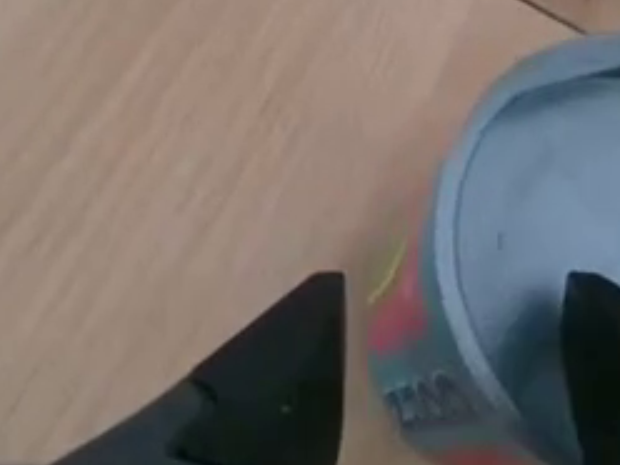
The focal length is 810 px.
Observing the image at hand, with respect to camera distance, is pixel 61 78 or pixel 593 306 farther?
pixel 61 78

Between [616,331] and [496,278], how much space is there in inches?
0.86

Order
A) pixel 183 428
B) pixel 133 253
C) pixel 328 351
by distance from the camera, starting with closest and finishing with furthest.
1. pixel 183 428
2. pixel 328 351
3. pixel 133 253

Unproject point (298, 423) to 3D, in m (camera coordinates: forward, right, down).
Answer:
(0.079, -0.001, 0.018)

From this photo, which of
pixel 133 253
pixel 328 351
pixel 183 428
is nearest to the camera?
pixel 183 428

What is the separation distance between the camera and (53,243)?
0.495 feet

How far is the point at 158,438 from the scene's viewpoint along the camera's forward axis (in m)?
0.06

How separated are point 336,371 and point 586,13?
178mm

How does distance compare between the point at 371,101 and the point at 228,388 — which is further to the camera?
the point at 371,101

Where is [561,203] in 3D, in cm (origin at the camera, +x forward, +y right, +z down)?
(10.9, 3.5, -0.4)

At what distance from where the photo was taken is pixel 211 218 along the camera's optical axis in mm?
155

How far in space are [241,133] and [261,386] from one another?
94 mm

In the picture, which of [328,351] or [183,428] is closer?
[183,428]

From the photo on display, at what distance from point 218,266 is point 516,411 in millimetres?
71

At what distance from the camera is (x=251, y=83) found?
6.42 inches

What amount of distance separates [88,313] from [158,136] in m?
0.04

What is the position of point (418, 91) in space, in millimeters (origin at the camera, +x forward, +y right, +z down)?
(167, 23, -30)

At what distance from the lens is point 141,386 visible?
0.479ft

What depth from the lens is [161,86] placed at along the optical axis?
6.33 inches

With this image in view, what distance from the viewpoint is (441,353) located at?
0.340 feet

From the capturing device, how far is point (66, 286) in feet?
0.49

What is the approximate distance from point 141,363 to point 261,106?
0.06 meters

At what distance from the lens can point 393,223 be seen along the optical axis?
0.16 metres
